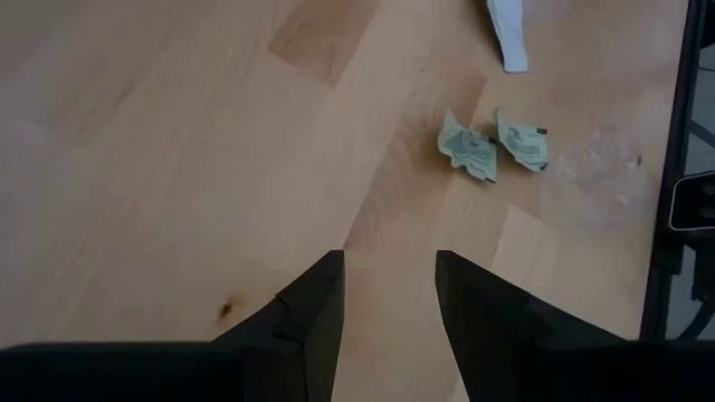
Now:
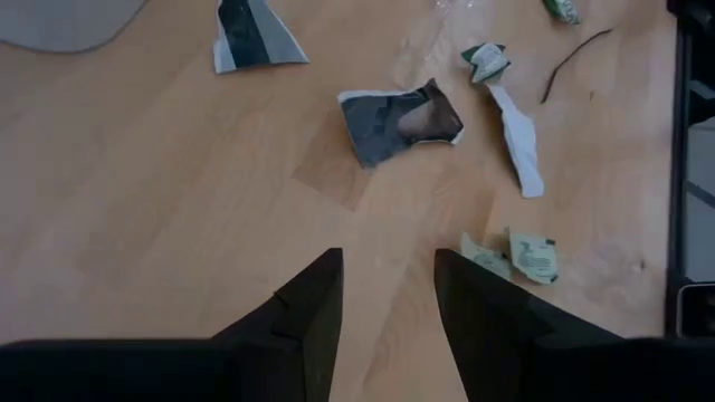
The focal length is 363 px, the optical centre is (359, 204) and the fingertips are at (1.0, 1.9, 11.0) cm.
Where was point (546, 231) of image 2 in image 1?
[537, 117]
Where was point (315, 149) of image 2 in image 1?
[293, 21]
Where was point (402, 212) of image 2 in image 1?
[385, 92]
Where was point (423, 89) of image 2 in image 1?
out of view
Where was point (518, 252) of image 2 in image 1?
[506, 135]
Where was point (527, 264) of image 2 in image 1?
[516, 148]
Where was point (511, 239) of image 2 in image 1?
[499, 124]
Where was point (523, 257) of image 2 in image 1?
[511, 141]
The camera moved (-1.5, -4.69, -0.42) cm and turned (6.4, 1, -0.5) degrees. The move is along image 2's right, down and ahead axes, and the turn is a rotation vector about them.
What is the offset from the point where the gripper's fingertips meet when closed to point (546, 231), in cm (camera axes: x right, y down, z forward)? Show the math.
Same point in image 1: (537, 117)
Lens distortion: small
With the camera's turn undone = (537, 117) rotated by (-6.4, -1, 0.5) degrees = (526, 161)
Disparity in y = 161 − 231 = -70 px
Pixels from centre = 161 − 204 = -43 px
Depth = (focal length × move down − pixels from centre × move ahead) / disparity = (363 × (-4.69) − (-43) × (-0.42)) / (-70) = (-1702.47 − 18.06) / (-70) = -1720.53 / (-70) = 24.6 cm
Right of the camera = (x − centre x) × depth / focal length = (546 − 359) × 24.6 / 363 = 12.7 cm
Down from the camera = (y − centre y) × depth / focal length = (231 − 204) × 24.6 / 363 = 1.8 cm
From the fingertips = (right, down, depth) − fingertips = (12.7, 1.8, 24.6) − (1.0, 1.9, 11.0) = (11.7, -0.1, 13.6) cm
Would the fingertips close on that exact spot? no
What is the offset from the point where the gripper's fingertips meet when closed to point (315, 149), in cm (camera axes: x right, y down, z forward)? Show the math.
Same point in image 1: (293, 21)
Lens distortion: small
With the camera's turn undone = (293, 21) rotated by (-6.4, -1, 0.5) degrees = (291, 68)
Disparity in y = 68 − 149 = -81 px
Pixels from centre = 68 − 204 = -136 px
Depth = (focal length × move down − pixels from centre × move ahead) / disparity = (363 × (-4.69) − (-136) × (-0.42)) / (-81) = (-1702.47 − 57.12) / (-81) = -1759.59 / (-81) = 21.7 cm
Right of the camera = (x − centre x) × depth / focal length = (315 − 359) × 21.7 / 363 = -2.6 cm
Down from the camera = (y − centre y) × depth / focal length = (149 − 204) × 21.7 / 363 = -3.3 cm
From the fingertips = (right, down, depth) − fingertips = (-2.6, -3.3, 21.7) − (1.0, 1.9, 11.0) = (-3.6, -5.2, 10.7) cm
Would the fingertips close on that exact spot? no
